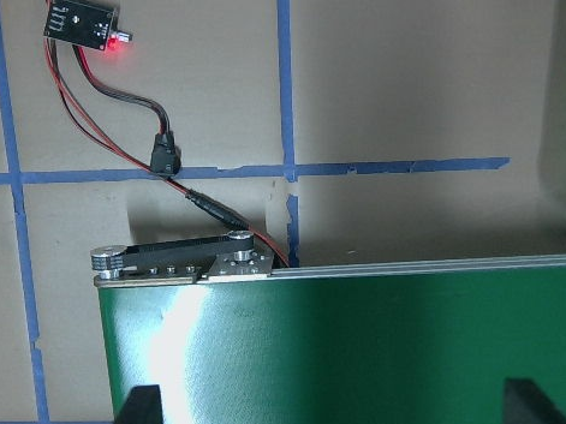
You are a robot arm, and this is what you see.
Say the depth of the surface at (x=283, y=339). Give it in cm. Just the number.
43.1

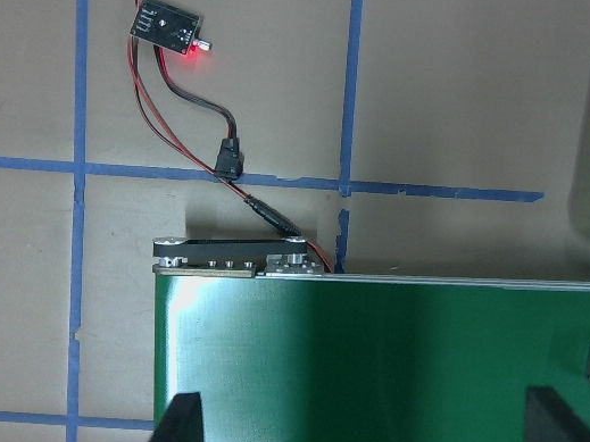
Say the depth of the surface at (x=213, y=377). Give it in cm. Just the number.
42.6

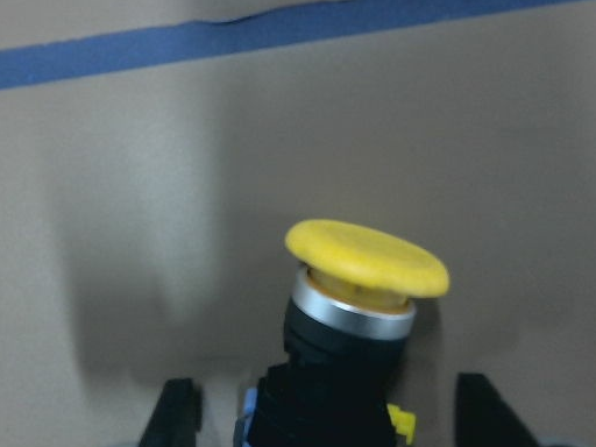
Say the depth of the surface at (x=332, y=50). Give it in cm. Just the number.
14.2

